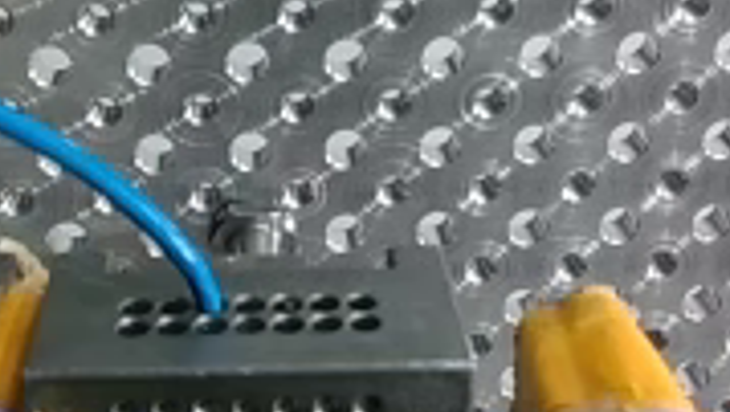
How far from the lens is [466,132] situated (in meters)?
0.254

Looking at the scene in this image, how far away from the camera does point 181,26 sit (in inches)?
9.45

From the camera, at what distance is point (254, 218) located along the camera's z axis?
0.845 ft

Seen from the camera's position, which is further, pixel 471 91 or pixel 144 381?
pixel 471 91

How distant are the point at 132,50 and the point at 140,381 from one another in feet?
0.371

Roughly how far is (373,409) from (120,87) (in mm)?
118

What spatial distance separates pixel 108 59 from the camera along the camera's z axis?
241mm

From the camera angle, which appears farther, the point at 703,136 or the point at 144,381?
the point at 703,136

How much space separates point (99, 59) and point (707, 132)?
0.126 m

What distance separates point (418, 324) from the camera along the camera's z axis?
15.0 centimetres

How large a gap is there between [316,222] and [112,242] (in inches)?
1.72

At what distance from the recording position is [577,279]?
10.67 inches

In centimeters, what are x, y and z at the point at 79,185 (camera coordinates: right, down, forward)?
(-5.9, -0.4, 25.3)

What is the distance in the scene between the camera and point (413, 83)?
0.248m

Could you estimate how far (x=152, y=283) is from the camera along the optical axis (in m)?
0.153

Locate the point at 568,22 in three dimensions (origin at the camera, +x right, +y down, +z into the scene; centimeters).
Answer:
(4.1, -3.7, 24.5)

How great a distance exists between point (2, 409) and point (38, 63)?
11.4cm

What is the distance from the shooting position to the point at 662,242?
10.61 inches

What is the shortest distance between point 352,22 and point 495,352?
0.277 feet

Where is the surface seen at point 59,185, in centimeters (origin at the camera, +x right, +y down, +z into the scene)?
(-6.4, -0.4, 25.2)
